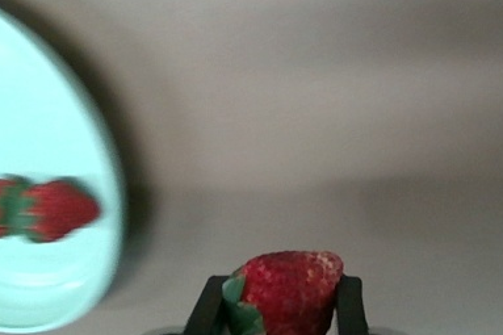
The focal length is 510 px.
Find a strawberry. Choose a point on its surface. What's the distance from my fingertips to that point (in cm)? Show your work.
Where the fingertips would meet: at (282, 306), depth ≈ 16.4 cm
Strawberry: at (279, 298), depth ≈ 13.5 cm
Forward = object depth - fingertip depth = 13.5 - 16.4 = -2.9 cm
Right of the fingertips ≈ 0.1 cm
Down from the fingertips ≈ -1.3 cm
Total distance = √(forward² + right² + down²) = √((-2.9)² + 0.1² + (-1.3)²) = 3.2 cm
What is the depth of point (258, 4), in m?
0.212
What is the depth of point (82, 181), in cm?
26.2
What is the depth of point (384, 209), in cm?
22.9
